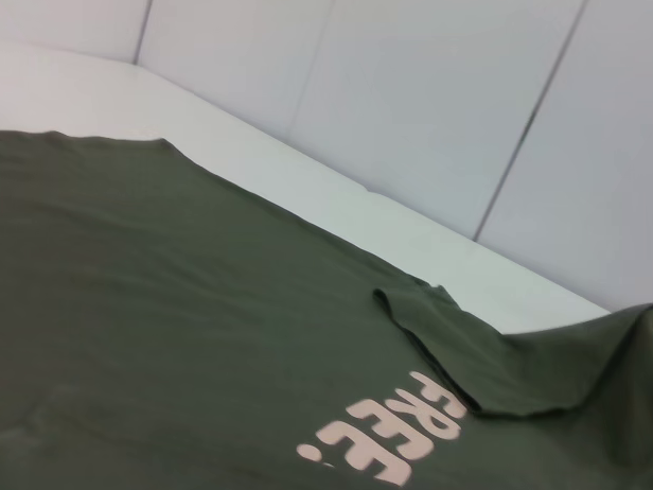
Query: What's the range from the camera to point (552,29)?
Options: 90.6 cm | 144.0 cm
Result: 90.6 cm
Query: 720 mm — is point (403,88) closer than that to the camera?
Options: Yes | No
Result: No
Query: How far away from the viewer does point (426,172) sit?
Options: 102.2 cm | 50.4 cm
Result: 102.2 cm
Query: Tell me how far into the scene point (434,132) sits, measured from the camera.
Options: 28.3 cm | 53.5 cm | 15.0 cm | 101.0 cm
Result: 101.0 cm
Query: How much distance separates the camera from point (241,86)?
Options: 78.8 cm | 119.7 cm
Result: 119.7 cm
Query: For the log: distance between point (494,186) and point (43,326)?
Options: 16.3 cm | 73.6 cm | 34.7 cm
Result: 73.6 cm
